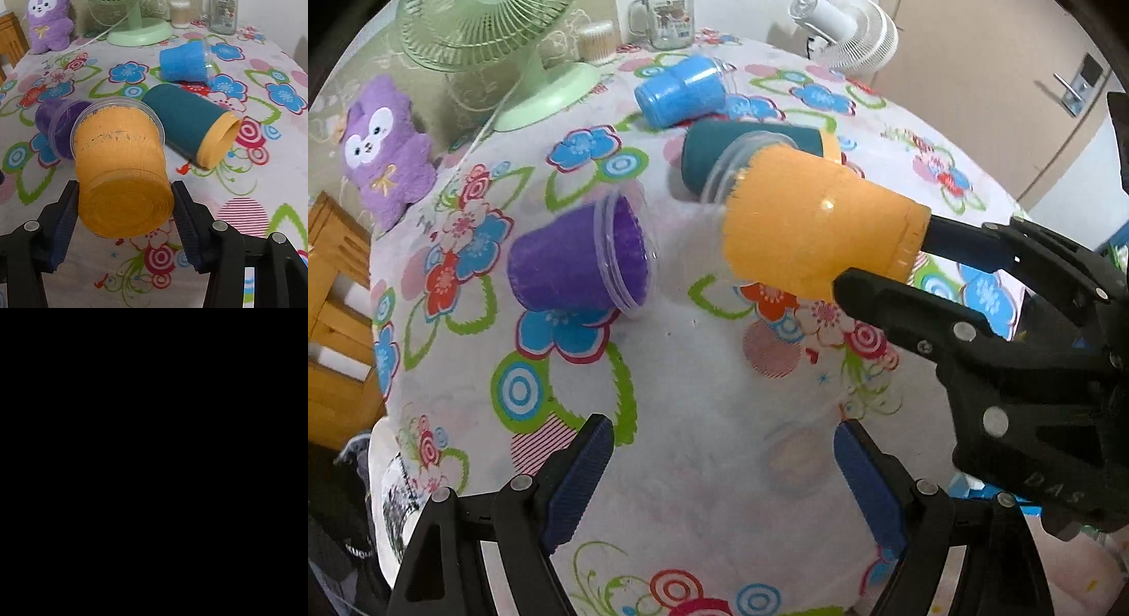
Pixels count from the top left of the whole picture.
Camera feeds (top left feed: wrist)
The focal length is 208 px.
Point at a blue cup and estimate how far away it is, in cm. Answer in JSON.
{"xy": [183, 61], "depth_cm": 28.7}
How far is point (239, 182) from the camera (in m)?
0.195
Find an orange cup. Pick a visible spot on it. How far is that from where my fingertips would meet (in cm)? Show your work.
Where the fingertips would meet: pixel (127, 190), depth ≈ 12.9 cm
Orange cup: pixel (122, 169), depth ≈ 10.5 cm
Ahead = object depth - fingertip depth = 10.5 - 12.9 = -2.4 cm
Right of the fingertips ≈ -0.3 cm
Down from the fingertips ≈ -1.8 cm
Distance = sqrt(ahead^2 + right^2 + down^2) = sqrt((-2.4)^2 + (-0.3)^2 + (-1.8)^2) = 3.0 cm
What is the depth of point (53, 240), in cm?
7.1
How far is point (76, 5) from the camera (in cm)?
52.4
